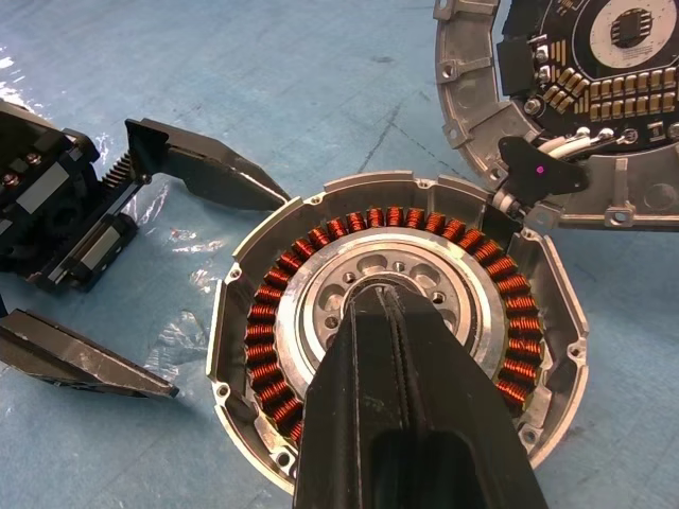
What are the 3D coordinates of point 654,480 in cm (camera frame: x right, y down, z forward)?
(8.0, 5.7, 10.4)

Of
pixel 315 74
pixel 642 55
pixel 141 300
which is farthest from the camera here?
pixel 315 74

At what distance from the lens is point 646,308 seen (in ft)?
0.421

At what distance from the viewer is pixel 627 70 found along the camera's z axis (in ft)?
0.316

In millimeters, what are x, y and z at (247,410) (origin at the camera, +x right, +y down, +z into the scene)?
(-22, 40, 107)

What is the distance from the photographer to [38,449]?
5.47 inches

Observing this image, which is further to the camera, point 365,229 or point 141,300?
point 141,300

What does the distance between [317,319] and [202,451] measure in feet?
0.201

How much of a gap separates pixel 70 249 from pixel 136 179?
0.038 m

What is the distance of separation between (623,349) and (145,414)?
15.2cm

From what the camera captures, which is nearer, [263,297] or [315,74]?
[263,297]

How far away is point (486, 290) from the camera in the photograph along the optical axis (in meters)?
0.107

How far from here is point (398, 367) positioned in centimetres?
6.7

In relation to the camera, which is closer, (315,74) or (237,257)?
(237,257)

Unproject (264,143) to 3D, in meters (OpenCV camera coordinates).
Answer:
(-0.035, -0.056, 0.210)

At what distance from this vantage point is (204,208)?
0.620ft

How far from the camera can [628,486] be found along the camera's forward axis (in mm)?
105

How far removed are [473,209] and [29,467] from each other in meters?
0.164

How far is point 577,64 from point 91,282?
18.1cm

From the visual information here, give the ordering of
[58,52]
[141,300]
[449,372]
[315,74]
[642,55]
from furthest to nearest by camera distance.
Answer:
[58,52]
[315,74]
[141,300]
[642,55]
[449,372]

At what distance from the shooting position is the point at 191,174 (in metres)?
0.173

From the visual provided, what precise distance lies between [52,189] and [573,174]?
16.1 centimetres

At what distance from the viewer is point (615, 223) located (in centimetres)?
10.5
